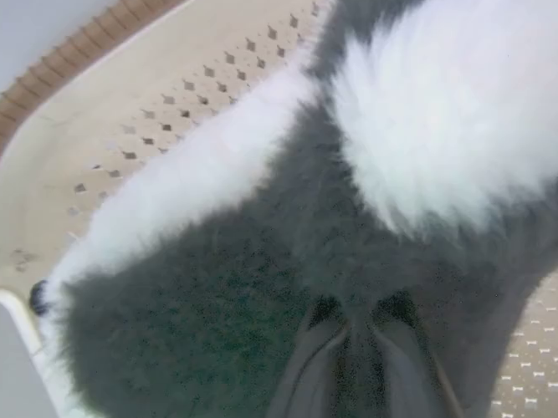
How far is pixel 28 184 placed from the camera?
249 mm

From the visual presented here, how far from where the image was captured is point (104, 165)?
0.946ft

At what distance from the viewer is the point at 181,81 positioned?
28.0 cm

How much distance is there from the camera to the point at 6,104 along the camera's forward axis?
0.781 ft

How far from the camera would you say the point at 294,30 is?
0.276 meters

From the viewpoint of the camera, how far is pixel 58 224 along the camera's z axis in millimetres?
253

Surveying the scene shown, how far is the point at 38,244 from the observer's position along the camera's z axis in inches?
9.42

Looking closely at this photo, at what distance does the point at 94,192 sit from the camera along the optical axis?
0.917 feet
